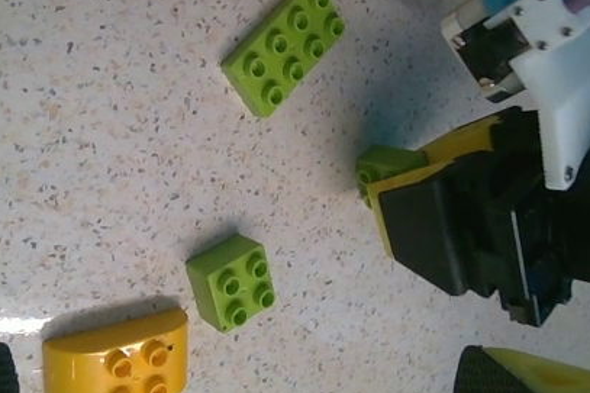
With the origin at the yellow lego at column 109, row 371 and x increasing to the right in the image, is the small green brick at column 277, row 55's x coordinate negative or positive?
Positive

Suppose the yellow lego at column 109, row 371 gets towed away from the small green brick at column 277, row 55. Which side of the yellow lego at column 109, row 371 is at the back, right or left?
Right

